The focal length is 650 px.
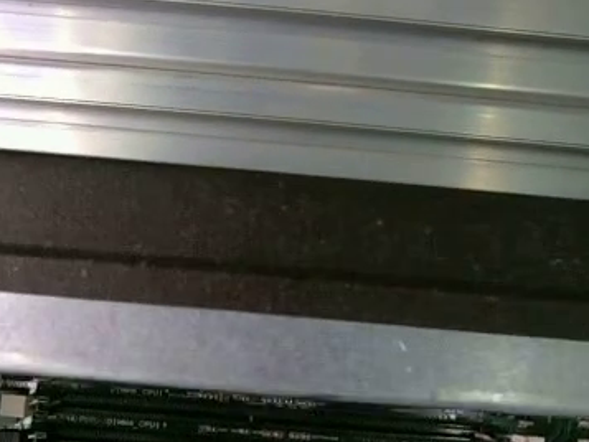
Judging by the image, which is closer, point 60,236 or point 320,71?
point 60,236

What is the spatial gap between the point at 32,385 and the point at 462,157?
162mm

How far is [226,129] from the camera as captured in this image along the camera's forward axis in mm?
230

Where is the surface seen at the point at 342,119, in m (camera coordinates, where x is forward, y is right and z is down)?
(0.233, 0.016, -0.035)

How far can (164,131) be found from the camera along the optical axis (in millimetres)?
227

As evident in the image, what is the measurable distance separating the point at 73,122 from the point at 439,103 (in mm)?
128

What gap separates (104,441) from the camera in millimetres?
190

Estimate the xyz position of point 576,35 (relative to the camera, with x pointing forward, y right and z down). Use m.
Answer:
(0.242, 0.098, -0.064)

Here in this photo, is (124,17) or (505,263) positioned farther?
(124,17)

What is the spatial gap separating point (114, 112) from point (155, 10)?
38 mm

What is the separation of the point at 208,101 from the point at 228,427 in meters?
0.11

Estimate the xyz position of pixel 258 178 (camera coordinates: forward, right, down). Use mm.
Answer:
(55, -3, -3)

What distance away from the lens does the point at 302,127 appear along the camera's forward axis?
23.2 centimetres

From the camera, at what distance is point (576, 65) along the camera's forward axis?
0.24 m

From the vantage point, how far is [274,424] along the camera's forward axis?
0.647ft

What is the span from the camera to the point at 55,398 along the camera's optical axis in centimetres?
18.5

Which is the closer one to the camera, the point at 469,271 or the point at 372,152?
the point at 469,271

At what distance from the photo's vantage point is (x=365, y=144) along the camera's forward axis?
23.5 cm

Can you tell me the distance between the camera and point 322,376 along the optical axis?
2.15 inches

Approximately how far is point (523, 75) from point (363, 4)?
0.06 meters
